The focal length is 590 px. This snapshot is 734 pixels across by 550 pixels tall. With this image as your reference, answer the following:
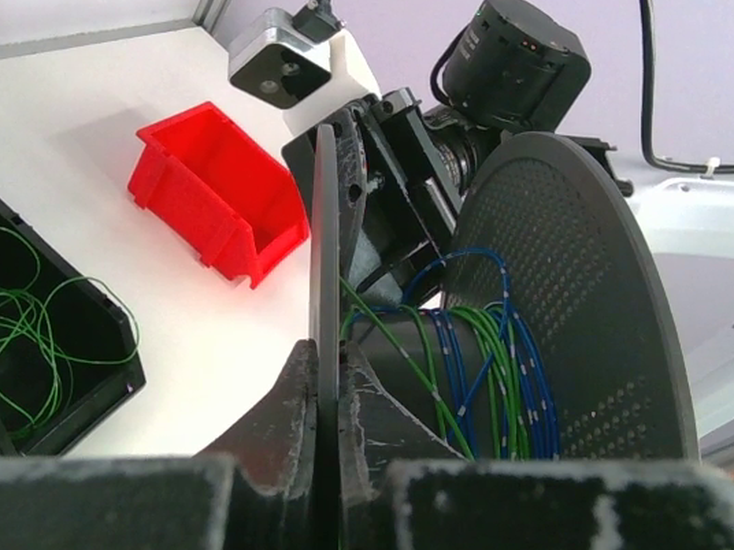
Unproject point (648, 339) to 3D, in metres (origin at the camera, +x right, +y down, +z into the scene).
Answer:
(0.056, 0.013, 0.120)

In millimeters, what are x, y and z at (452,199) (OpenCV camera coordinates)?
(42, -38, 300)

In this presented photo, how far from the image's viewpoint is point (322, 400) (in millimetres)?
101

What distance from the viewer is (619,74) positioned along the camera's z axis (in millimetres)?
742

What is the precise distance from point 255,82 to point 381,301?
13.2 centimetres

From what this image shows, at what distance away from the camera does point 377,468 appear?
0.241 feet

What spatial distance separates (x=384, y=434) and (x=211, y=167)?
62.4 centimetres

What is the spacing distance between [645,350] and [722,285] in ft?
2.615

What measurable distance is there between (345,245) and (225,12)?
2.582 feet

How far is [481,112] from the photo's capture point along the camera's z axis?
0.336 metres

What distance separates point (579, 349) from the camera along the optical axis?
0.146m

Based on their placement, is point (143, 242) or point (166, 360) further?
point (143, 242)

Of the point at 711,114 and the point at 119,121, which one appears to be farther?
the point at 711,114

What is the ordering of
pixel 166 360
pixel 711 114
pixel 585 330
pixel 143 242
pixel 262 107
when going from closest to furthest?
1. pixel 585 330
2. pixel 166 360
3. pixel 143 242
4. pixel 711 114
5. pixel 262 107

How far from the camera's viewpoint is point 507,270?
0.635 ft

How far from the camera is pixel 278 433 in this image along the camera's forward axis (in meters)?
0.086

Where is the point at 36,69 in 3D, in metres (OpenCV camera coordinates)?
(-0.365, -0.227, 0.628)

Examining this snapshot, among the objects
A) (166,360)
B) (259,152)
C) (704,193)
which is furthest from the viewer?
(259,152)

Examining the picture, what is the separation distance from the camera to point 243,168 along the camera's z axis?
0.656 m

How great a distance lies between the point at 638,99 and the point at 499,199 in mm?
642

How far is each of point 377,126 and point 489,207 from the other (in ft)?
0.332

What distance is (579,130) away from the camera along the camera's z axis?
787mm

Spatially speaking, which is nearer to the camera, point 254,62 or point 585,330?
point 585,330
